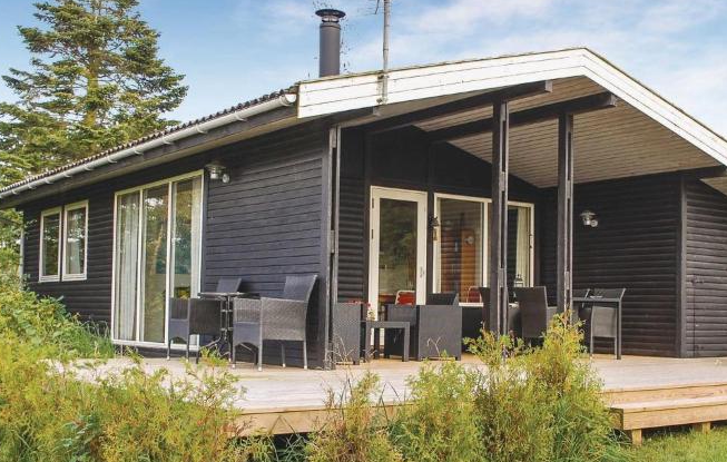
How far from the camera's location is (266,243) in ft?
27.8

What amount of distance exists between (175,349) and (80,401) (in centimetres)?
570

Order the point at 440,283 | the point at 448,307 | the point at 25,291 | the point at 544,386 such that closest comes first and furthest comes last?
the point at 544,386, the point at 448,307, the point at 440,283, the point at 25,291

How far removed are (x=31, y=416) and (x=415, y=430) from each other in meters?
2.28

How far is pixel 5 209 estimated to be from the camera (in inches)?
569

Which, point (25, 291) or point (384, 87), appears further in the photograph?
point (25, 291)

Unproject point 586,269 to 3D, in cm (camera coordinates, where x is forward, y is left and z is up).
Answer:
(1083, -284, -49)

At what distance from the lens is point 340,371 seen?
283 inches

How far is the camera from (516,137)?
980cm

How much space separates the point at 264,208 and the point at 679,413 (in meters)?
4.51

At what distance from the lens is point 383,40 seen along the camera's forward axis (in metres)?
7.28

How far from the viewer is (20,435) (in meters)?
5.19

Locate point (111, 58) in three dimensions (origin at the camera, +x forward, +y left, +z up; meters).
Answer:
(26.28, 7.36, 5.06)

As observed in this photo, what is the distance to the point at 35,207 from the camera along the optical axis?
14.1 metres

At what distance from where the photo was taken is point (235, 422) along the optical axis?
159 inches

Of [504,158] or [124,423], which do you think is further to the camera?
[504,158]

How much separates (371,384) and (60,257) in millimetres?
10070

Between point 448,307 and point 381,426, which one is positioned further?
point 448,307

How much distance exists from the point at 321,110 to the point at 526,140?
12.0 ft

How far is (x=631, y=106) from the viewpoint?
8251 mm

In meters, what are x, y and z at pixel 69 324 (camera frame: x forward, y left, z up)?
(10.91, 3.60, -1.16)

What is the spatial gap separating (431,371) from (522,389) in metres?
0.53

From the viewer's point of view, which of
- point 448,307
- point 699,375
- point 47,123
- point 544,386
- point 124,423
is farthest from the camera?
point 47,123
